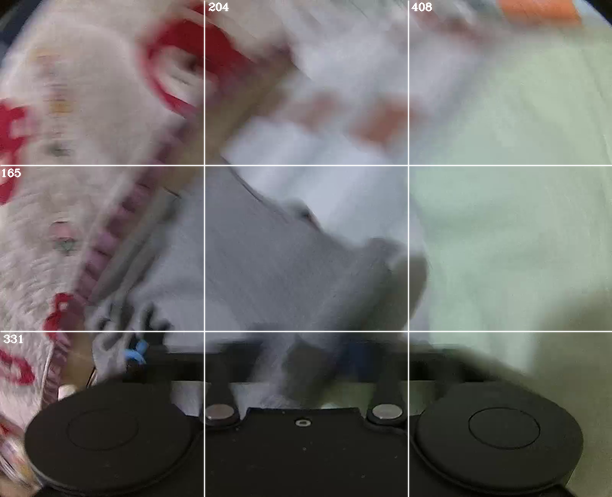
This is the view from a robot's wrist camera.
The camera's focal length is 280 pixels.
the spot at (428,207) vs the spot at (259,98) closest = The spot at (428,207).
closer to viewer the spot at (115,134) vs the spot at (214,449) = The spot at (214,449).
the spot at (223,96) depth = 42.5 centimetres.
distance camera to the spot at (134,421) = 4.8 centimetres.
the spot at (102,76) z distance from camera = 33.0 centimetres.
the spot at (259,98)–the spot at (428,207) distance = 44.8 centimetres.
